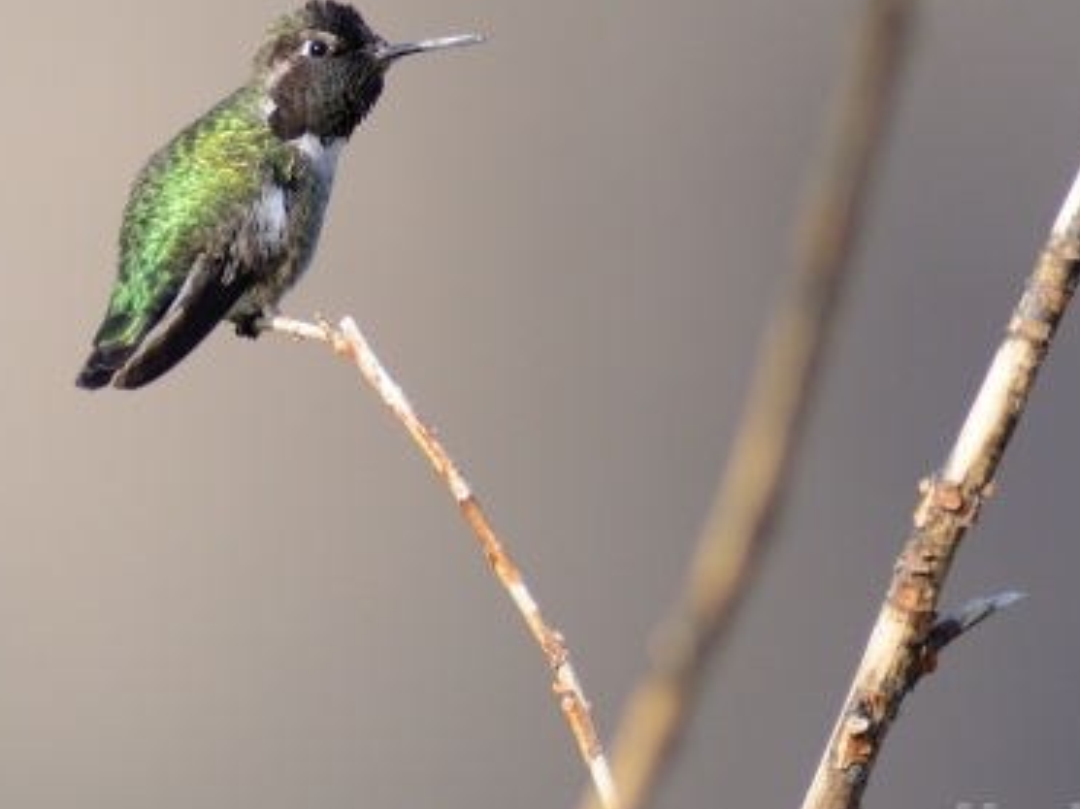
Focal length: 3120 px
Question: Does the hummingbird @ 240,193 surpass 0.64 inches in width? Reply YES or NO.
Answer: YES

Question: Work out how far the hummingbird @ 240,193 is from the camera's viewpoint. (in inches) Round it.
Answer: It's roughly 21 inches from the lens.

